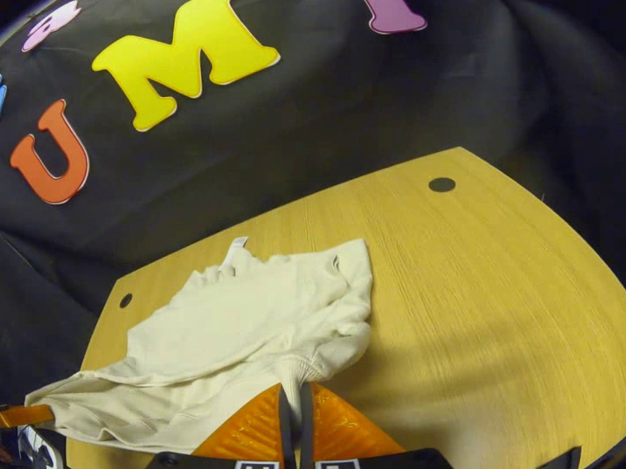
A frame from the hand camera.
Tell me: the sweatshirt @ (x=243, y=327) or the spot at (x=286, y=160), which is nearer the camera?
The sweatshirt @ (x=243, y=327) is the nearer one.
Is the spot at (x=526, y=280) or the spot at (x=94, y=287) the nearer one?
Pretty sure it's the spot at (x=526, y=280).
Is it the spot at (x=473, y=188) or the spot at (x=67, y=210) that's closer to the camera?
The spot at (x=473, y=188), by the look of it.
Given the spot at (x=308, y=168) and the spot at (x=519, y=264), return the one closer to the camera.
The spot at (x=519, y=264) is the nearer one.
